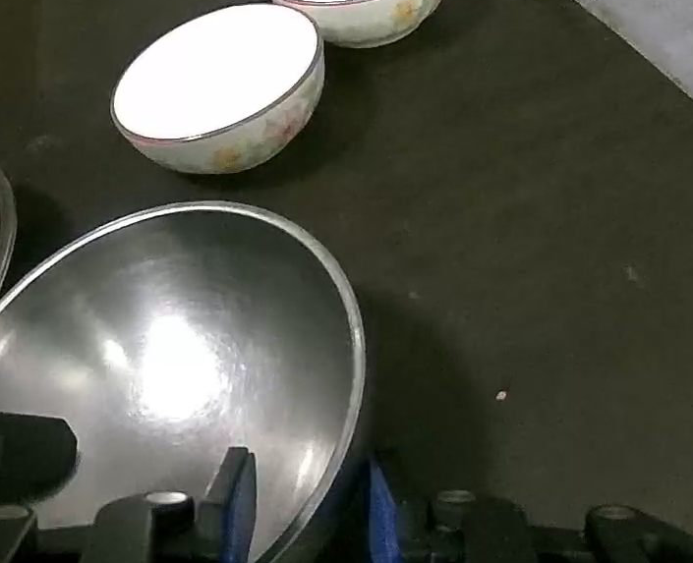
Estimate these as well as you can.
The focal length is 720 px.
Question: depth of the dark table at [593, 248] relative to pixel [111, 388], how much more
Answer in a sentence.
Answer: Behind pixel [111, 388], at a greater camera distance, sits the dark table at [593, 248], by 3.5 centimetres.

